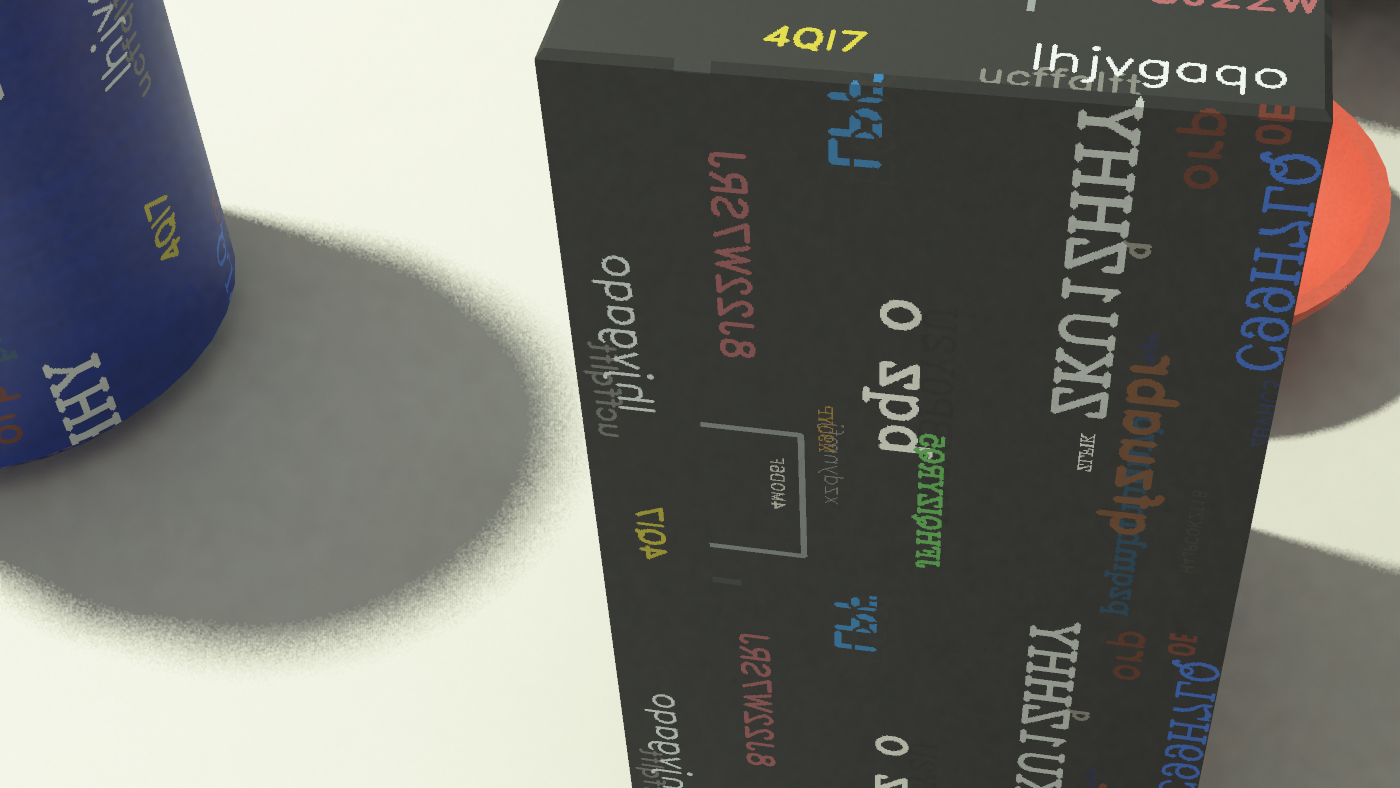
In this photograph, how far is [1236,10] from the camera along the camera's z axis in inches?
7.63

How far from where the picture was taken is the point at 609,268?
8.39 inches

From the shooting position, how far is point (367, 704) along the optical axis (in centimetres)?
30.6

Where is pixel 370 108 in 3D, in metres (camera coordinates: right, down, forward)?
(-0.064, -0.056, 0.407)

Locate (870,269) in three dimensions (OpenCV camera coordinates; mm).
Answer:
(17, -12, 206)

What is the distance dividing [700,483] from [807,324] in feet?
0.095

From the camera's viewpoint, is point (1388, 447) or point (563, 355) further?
point (563, 355)

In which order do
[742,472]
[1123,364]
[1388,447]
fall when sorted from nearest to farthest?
[1123,364] → [742,472] → [1388,447]

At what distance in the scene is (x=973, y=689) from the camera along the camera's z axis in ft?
0.821

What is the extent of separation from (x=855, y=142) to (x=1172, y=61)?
30 millimetres

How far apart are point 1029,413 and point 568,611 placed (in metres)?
0.118

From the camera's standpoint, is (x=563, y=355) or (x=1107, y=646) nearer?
(x=1107, y=646)

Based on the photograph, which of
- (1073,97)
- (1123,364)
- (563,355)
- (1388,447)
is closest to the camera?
(1073,97)

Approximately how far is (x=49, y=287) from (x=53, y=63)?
0.037m

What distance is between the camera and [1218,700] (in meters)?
0.298

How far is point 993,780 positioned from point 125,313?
15.8cm

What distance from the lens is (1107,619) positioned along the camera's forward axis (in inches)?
9.30

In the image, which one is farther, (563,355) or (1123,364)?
(563,355)

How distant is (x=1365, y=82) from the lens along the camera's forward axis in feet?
1.301

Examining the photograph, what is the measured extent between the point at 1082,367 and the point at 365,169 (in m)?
0.214

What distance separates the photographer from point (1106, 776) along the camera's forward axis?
0.844 feet

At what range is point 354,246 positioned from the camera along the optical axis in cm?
37.8

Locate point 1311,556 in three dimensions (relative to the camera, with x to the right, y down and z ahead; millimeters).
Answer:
(93, 25, 316)
